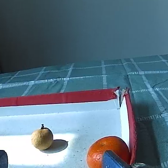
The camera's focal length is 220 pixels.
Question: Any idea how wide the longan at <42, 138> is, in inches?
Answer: 1.2 in

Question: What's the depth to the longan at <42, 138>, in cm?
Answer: Close to 26.7 cm.

